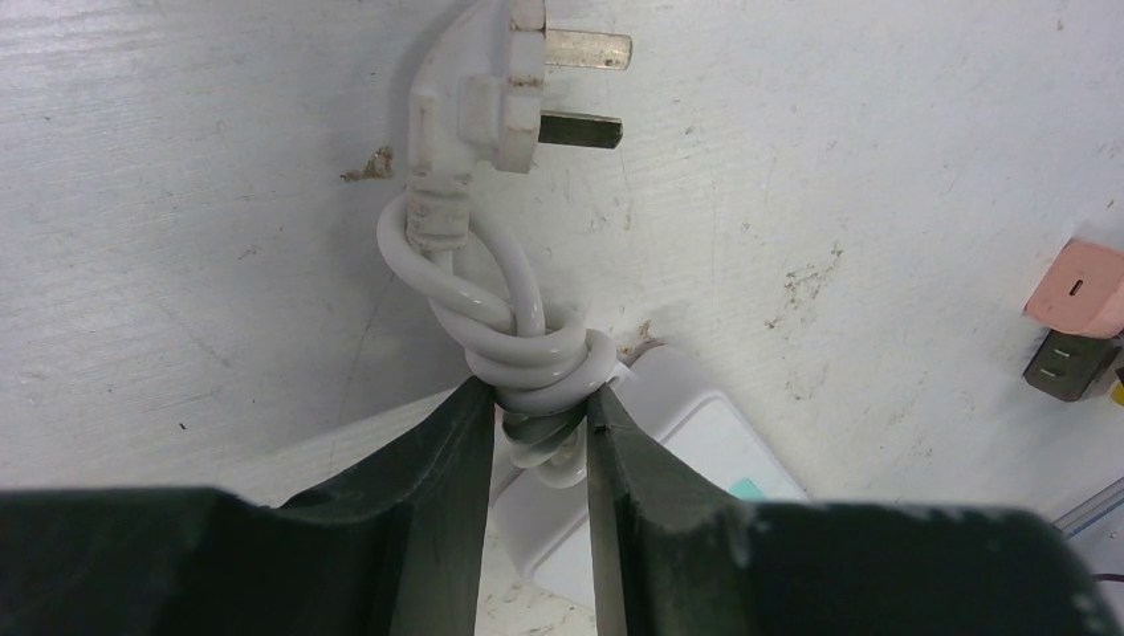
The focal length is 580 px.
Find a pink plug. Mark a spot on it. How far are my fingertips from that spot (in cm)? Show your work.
Where the fingertips would meet: at (539, 390), depth ≈ 14.9 cm
Pink plug: at (1075, 305), depth ≈ 27.3 cm
Forward = object depth - fingertip depth = 27.3 - 14.9 = 12.4 cm
Right of the fingertips ≈ 25.4 cm
Down from the fingertips ≈ -2.7 cm
Distance = sqrt(forward^2 + right^2 + down^2) = sqrt(12.4^2 + 25.4^2 + (-2.7)^2) = 28.4 cm
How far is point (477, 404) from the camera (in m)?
0.12
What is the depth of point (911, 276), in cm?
23.0
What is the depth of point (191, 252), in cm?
11.3
